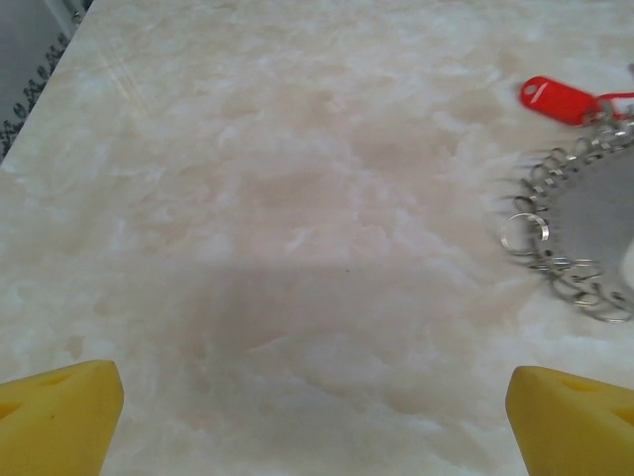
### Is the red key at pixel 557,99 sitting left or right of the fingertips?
right

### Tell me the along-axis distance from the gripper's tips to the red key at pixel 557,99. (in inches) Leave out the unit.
7.9

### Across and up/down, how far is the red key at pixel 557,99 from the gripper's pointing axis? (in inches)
6.3 to the right / 1.7 up

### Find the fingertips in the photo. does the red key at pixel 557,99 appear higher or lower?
higher

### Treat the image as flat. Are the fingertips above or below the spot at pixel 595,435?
above

